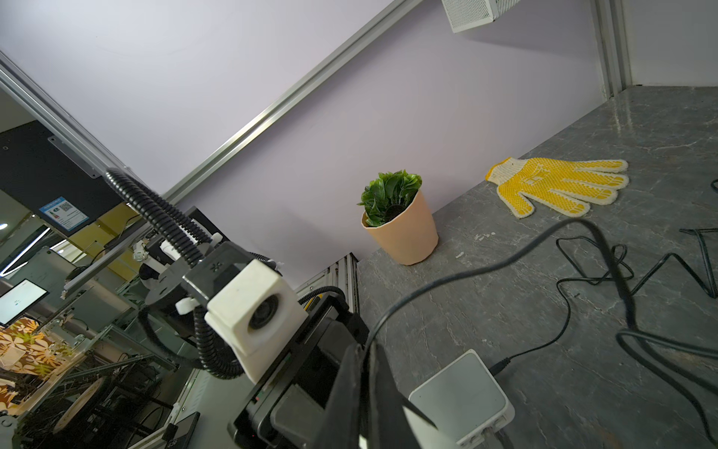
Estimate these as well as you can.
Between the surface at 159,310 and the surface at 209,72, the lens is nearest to the surface at 159,310.
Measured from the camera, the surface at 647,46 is 48.2 centimetres away.
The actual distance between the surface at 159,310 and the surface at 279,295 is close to 11.5 centimetres.
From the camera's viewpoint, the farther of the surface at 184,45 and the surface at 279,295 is the surface at 184,45.
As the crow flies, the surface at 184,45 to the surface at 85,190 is 42.6 centimetres.
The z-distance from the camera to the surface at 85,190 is 60.4 centimetres.
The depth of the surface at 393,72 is 53.3 centimetres.
